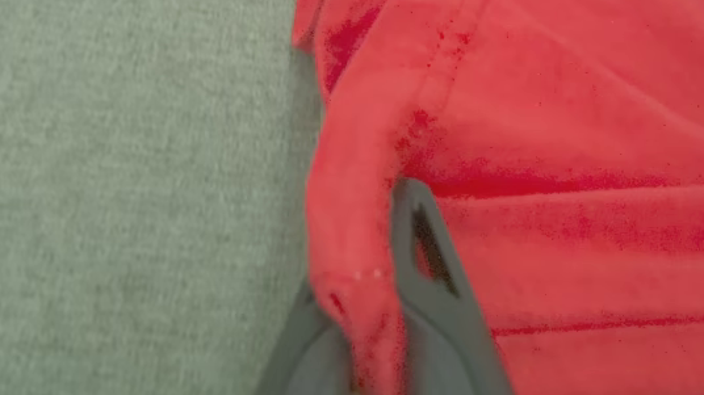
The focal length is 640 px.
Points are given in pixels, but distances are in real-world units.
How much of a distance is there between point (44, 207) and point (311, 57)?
0.233ft

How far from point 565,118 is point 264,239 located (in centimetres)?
7.6

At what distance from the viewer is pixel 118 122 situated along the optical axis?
0.467 ft

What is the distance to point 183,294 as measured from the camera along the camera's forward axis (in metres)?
0.124

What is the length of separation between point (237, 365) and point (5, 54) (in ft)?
0.306

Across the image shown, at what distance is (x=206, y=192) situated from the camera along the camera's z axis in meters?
0.136

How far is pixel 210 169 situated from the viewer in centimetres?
13.9

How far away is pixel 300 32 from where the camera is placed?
0.161 meters

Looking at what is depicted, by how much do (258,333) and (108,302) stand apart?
0.029 metres

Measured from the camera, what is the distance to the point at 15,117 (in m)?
0.140

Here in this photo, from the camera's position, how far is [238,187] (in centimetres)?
13.7

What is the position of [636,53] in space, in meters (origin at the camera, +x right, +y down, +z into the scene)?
(0.082, -0.042, 0.179)

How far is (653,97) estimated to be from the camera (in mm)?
168

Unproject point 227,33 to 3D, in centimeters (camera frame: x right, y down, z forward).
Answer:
(-3.1, -4.2, 16.1)

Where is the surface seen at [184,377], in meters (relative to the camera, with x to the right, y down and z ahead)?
(-0.030, 0.033, 0.117)

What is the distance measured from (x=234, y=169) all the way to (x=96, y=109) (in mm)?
35

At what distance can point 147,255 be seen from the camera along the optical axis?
12.7cm
